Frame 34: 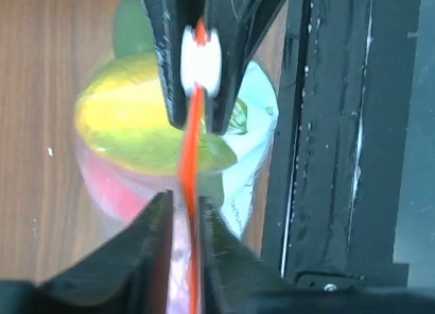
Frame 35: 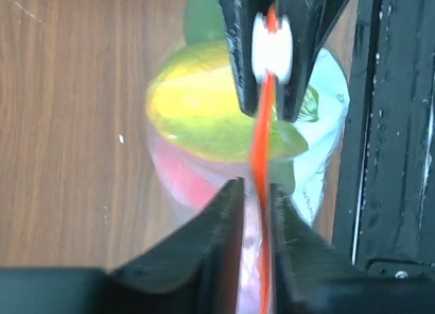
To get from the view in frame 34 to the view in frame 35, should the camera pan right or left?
left
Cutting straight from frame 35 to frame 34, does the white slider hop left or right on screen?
left
